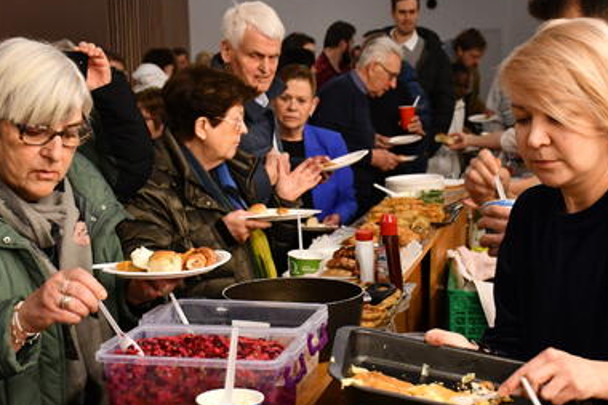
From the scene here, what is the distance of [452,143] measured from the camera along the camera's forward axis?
265 inches

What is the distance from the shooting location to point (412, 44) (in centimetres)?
807

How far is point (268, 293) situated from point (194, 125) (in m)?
0.93

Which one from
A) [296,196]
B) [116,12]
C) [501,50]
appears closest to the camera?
[296,196]

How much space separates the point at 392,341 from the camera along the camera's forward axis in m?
2.08

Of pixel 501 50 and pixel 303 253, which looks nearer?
pixel 303 253

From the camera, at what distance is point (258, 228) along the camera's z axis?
332 cm

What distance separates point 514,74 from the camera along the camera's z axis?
190 cm

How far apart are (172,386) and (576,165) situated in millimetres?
985

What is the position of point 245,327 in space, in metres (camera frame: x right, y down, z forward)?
(-0.14, 0.30, 2.18)

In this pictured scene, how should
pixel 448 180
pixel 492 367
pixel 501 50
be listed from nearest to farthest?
pixel 492 367
pixel 448 180
pixel 501 50

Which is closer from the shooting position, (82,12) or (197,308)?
(197,308)

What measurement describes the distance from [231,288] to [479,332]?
1.53m

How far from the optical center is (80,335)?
98.3 inches

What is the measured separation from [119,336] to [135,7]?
453 inches

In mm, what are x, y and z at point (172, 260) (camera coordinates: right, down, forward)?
(-349, 153, 2450)

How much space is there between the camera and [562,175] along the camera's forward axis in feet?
6.19

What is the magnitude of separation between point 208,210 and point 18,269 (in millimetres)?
928

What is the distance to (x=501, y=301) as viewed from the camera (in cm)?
224

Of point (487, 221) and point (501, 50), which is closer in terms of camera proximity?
point (487, 221)

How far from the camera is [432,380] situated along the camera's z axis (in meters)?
2.00

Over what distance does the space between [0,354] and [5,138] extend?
1.85 ft

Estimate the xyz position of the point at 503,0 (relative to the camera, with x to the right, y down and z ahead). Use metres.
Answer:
(3.59, -3.64, 16.27)
